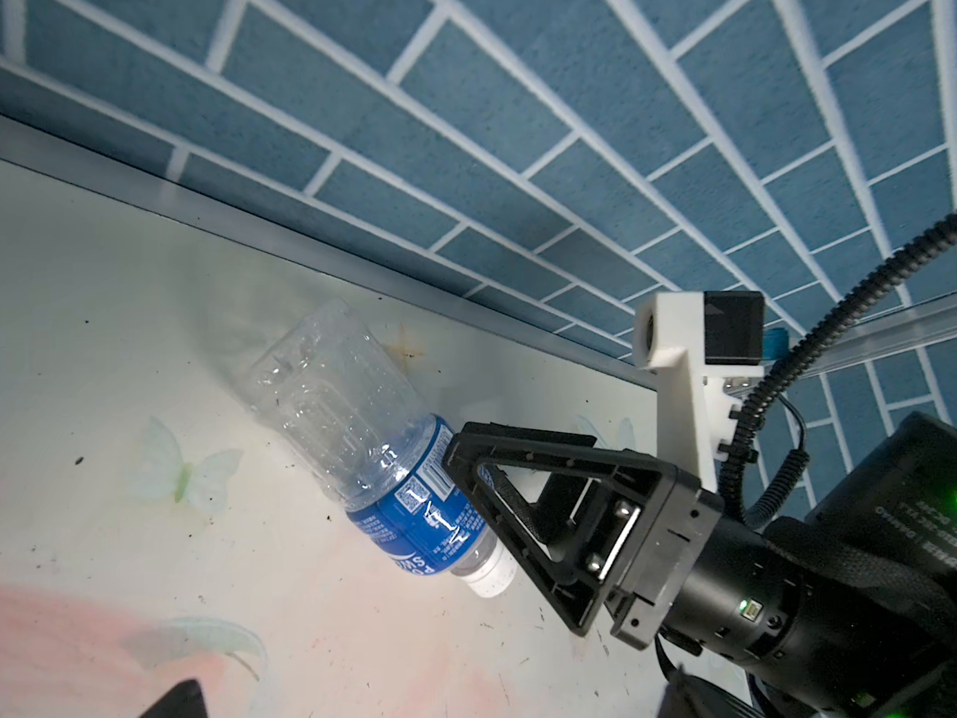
Query: Along the direction of approach, how far does the blue label at pixel (423, 523) lie ahead of the tips?
1) 14.2 cm
2) 10.0 cm
Result: 2
